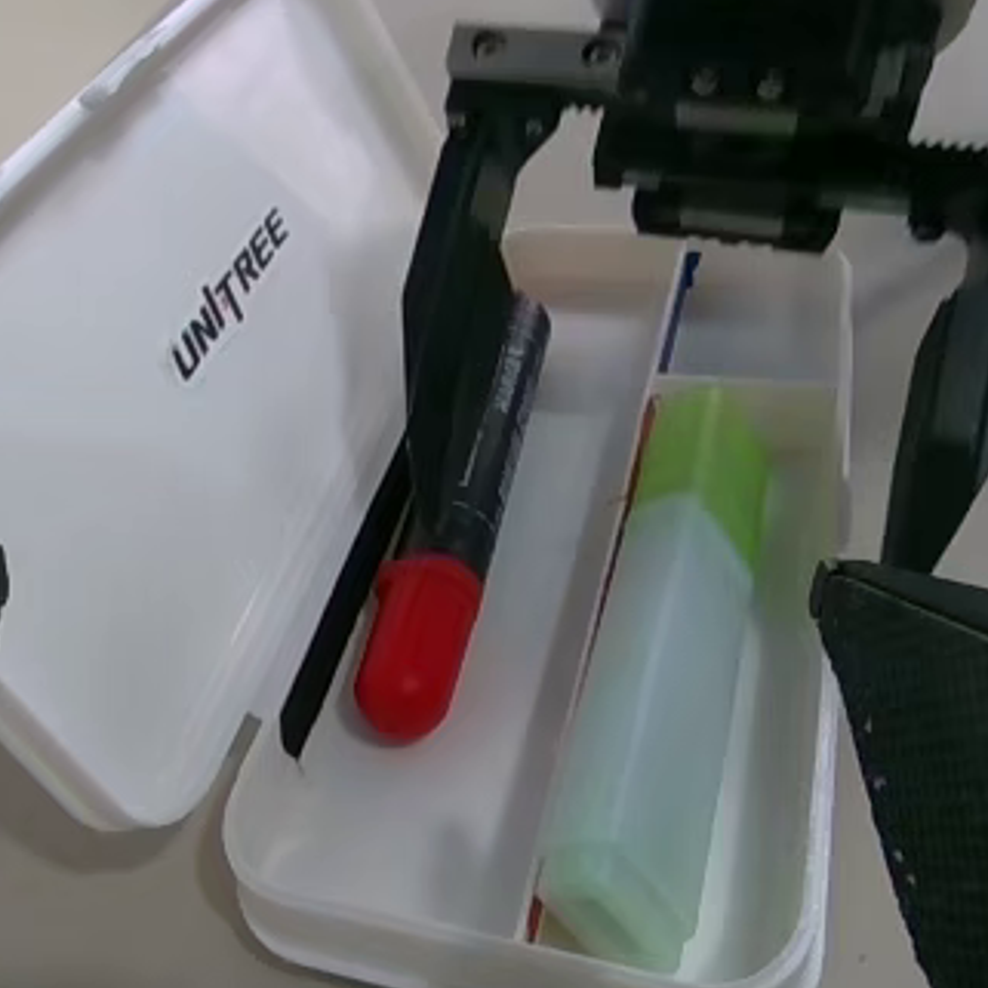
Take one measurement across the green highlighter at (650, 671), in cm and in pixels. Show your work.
Physical size ≈ 2.4 cm
Opposite edges: (591, 660), (739, 689)
Size in pixels = √((739 − 591)² + (689 − 660)²) = 151 px
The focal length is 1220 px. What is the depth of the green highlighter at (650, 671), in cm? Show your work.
Distance from the camera = focal length × physical size / size in pixels = 1220 × 2.4 / 151 = 19.4 cm
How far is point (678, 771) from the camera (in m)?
0.183
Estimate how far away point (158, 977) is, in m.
0.181
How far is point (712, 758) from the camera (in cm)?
18.6
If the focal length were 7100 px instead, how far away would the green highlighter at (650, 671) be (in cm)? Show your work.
Distance from the camera = focal length × physical size / size in pixels = 7100 × 2.4 / 151 = 112.8 cm
